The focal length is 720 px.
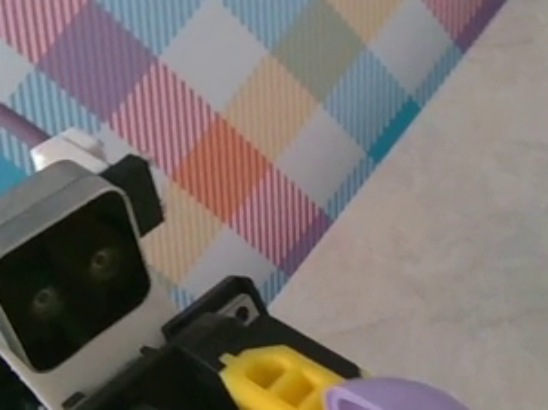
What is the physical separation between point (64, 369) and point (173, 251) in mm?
593

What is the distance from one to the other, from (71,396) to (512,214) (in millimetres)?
479

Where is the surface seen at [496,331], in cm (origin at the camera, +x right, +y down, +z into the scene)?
(16.8, 9.6, 53.6)

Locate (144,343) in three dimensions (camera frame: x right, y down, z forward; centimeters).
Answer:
(-4.0, 4.3, 21.7)

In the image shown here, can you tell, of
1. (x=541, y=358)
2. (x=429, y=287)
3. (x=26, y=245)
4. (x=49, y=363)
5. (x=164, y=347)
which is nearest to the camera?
(x=26, y=245)

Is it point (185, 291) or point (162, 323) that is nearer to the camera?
point (162, 323)

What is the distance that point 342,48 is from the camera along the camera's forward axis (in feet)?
2.728

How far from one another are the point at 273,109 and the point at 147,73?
0.147m

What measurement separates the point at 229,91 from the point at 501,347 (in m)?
0.407

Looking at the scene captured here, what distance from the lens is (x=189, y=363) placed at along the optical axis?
0.208 m

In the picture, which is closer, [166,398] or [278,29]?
[166,398]

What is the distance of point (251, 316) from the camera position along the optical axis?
0.236m

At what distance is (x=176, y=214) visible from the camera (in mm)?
782

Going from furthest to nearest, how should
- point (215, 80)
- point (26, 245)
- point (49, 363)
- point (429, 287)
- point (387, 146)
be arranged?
point (387, 146) > point (215, 80) > point (429, 287) > point (49, 363) > point (26, 245)

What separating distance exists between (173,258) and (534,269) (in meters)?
0.394

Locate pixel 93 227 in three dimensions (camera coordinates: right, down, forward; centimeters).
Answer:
(-4.5, 0.6, 17.8)

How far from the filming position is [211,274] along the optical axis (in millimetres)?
814

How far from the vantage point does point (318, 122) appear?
83.6 cm

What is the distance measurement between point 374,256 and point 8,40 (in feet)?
1.331

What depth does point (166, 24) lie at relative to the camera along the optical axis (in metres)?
0.741

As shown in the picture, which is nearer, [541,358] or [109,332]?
[109,332]

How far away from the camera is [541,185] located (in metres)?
0.601

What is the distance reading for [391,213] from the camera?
729 mm
